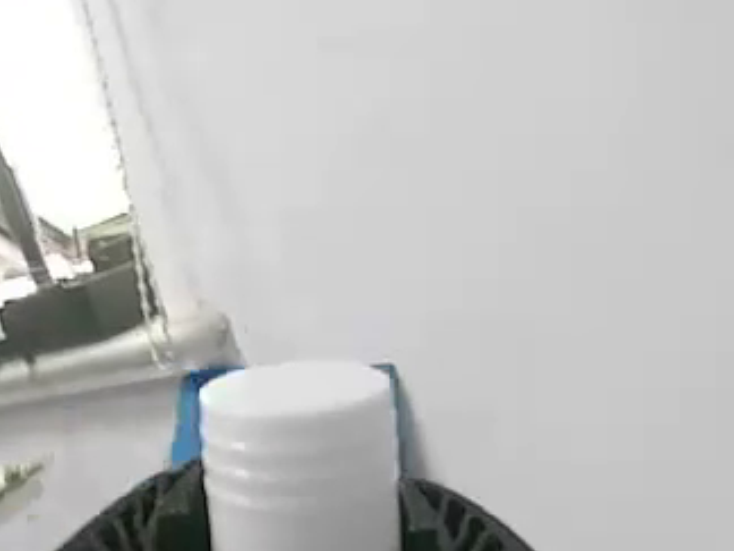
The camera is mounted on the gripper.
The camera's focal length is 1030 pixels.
Kindly provide the distance between point (621, 196) and point (78, 357). (in centimeters) Round it. Tell me briefly.

Around 41 centimeters.

Give the depth of point (159, 359) relative to the camera. (in centimeters) Round it. Tell me briefly.

Approximately 67 centimeters.

In the actual world, point (159, 359) is how far from point (105, 291) in centimeters? Round it. Tell me briefly.

I get 9 centimeters.

